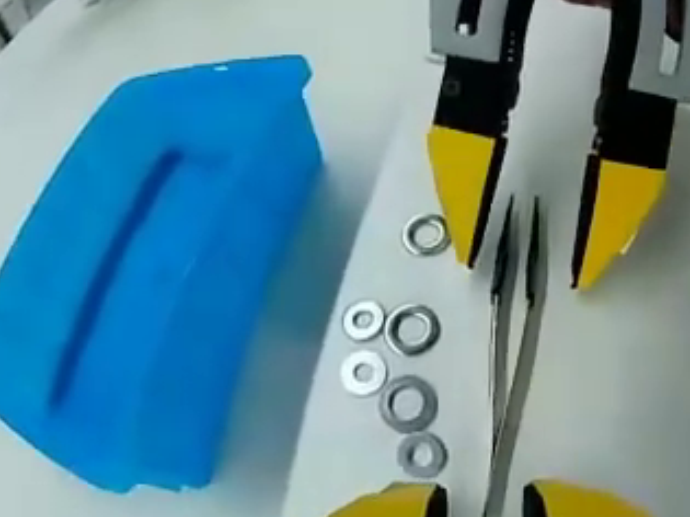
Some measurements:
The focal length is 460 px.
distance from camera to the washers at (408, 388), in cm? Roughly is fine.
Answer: 15 cm.
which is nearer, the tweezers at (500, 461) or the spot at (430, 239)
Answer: The tweezers at (500, 461).
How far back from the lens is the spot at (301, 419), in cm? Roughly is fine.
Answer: 15 cm.
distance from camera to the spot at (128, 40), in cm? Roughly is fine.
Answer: 41 cm.
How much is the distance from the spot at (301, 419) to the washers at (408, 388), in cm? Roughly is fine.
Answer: 4 cm.
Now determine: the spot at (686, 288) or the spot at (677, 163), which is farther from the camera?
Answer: The spot at (677, 163).
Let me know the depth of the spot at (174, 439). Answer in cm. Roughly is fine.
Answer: 13 cm.
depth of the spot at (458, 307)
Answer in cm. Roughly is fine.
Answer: 16 cm.
